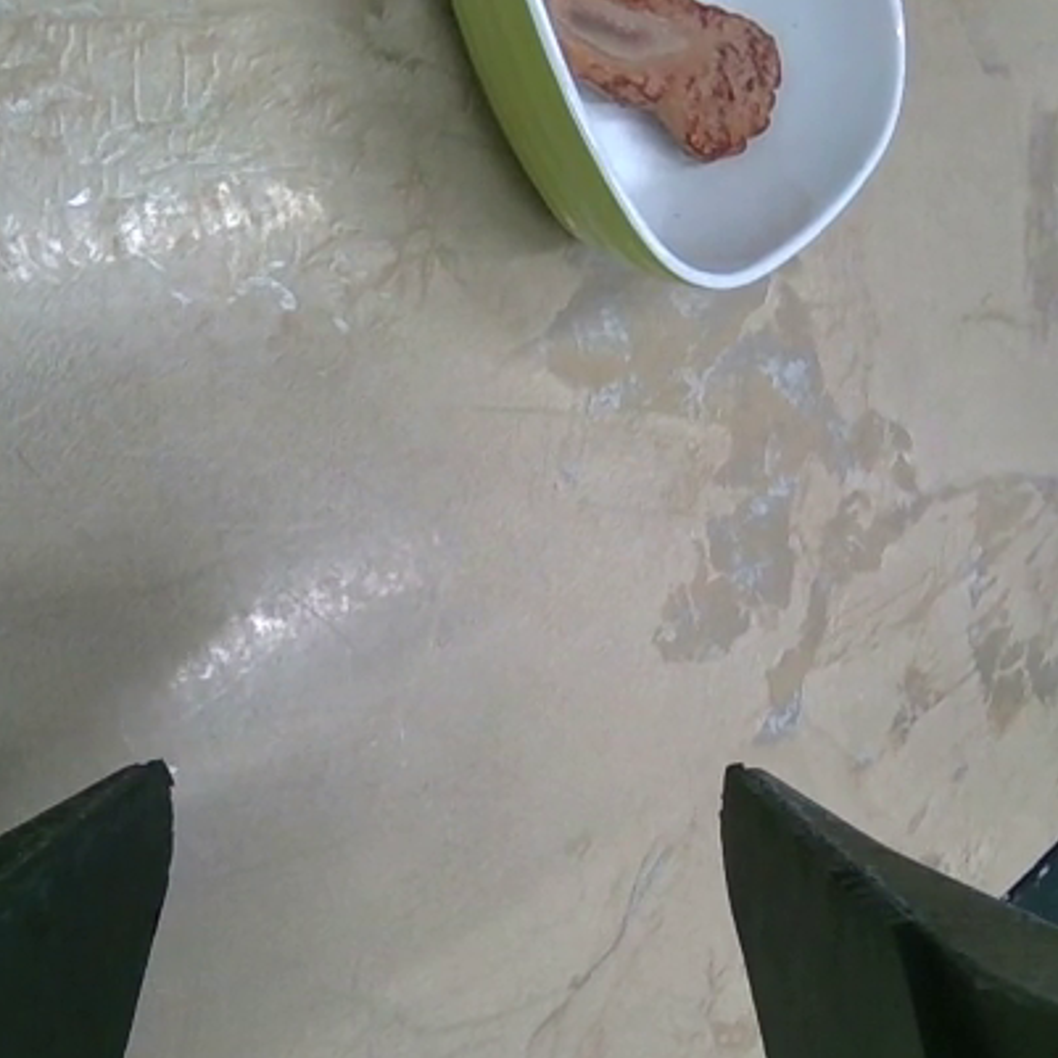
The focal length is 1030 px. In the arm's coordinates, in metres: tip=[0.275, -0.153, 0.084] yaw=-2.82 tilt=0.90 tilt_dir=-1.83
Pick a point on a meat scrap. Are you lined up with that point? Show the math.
Meat scrap: pixel (660, 54)
Going straight down, the gripper lands at: (245, 700)
Gap right in the picture ≈ 0.088 m
Gap up in the picture ≈ 0.137 m
Picture right, in the arm's axes = (cos(yaw), sin(yaw)) = (cos(-2.82), sin(-2.82)) = (-0.949, -0.316)
Picture up, in the arm's axes = (-sin(yaw), cos(yaw)) = (0.316, -0.949)
Move = gap right × picture right + gap up × picture up = 0.088 × (-0.949, -0.316) + 0.137 × (0.316, -0.949) = (-0.040, -0.158) m
Goal = tip + move = (0.275, -0.153) + (-0.040, -0.158) = (0.235, -0.311) m
Length of the move = √((-0.040)² + (-0.158)²) = 0.163 m
Lined up (within 0.02 m)? 0.163 ≥ 0.02, so no
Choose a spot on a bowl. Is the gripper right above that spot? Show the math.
Bowl: pixel (713, 225)
Going straight down, the gripper lands at: (245, 700)
Gap right in the picture ≈ 0.100 m
Gap up in the picture ≈ 0.102 m
Picture right, in the arm's axes = (cos(yaw), sin(yaw)) = (cos(-2.82), sin(-2.82)) = (-0.949, -0.316)
Picture up, in the arm's axes = (-sin(yaw), cos(yaw)) = (0.316, -0.949)
Move = gap right × picture right + gap up × picture up = 0.100 × (-0.949, -0.316) + 0.102 × (0.316, -0.949) = (-0.063, -0.128) m
Goal = tip + move = (0.275, -0.153) + (-0.063, -0.128) = (0.212, -0.281) m
Length of the move = √((-0.063)² + (-0.128)²) = 0.143 m
Lined up (within 0.02 m)? 0.143 ≥ 0.02, so no
